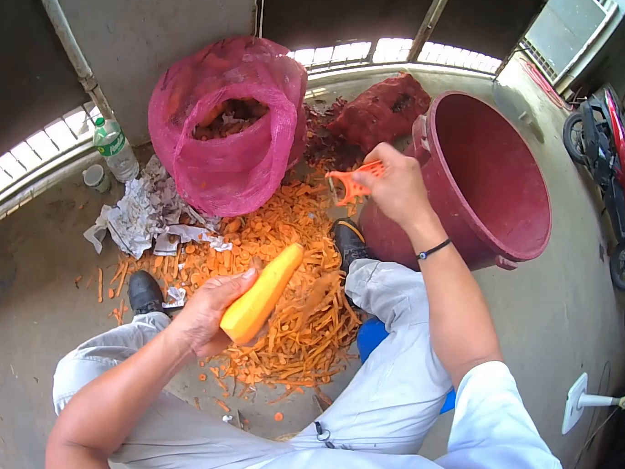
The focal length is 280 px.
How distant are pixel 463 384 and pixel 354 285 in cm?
46.6

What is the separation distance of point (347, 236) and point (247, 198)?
0.33 m

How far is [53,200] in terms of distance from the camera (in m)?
0.74

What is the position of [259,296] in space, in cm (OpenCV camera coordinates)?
(-5.8, 6.9, 30.1)

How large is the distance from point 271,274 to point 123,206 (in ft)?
2.38

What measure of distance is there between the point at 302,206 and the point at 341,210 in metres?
0.14

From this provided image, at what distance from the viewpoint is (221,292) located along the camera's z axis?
295 mm

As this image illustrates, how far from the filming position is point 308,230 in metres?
0.90

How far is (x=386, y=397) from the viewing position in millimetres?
384

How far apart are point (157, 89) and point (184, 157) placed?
0.20m

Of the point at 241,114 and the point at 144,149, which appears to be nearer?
the point at 241,114

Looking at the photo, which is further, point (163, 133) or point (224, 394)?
point (224, 394)

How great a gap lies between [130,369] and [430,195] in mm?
588

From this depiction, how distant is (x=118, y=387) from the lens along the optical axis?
0.738 ft

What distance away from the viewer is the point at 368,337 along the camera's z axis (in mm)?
756

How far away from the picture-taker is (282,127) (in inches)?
23.38

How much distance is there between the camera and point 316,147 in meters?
1.06

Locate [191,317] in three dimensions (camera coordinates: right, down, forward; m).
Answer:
(-0.132, 0.093, 0.280)

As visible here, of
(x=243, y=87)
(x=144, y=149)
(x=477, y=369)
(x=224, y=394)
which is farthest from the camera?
(x=144, y=149)

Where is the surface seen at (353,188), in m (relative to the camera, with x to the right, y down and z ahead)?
(0.066, -0.073, 0.443)

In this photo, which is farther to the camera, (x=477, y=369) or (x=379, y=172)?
(x=379, y=172)

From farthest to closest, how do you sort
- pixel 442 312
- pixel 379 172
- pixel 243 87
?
pixel 243 87 → pixel 379 172 → pixel 442 312

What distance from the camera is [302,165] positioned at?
3.337 ft
